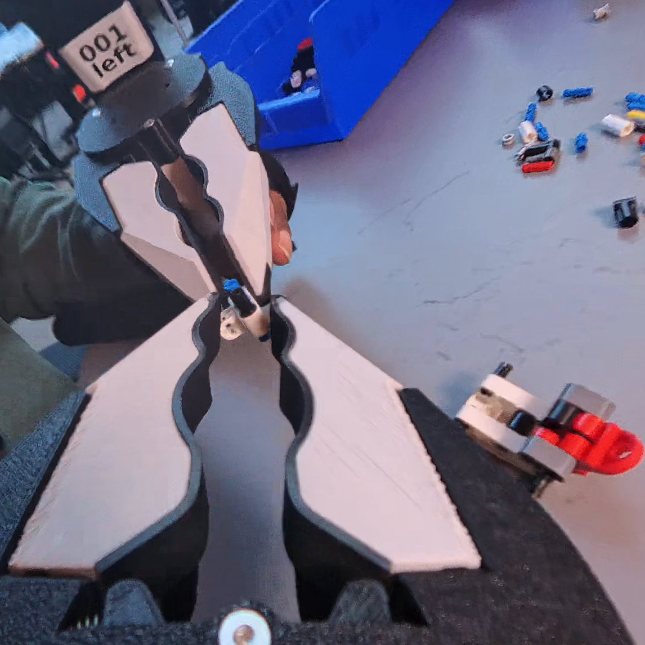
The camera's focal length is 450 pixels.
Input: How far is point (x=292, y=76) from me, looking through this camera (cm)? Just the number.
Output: 56.5
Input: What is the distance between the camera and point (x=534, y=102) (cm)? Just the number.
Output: 35.1
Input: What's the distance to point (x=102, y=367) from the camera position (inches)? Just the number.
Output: 13.1
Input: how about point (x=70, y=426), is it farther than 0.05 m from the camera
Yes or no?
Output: Yes
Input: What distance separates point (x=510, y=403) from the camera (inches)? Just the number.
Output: 7.5
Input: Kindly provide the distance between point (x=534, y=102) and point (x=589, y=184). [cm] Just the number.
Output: 10.8
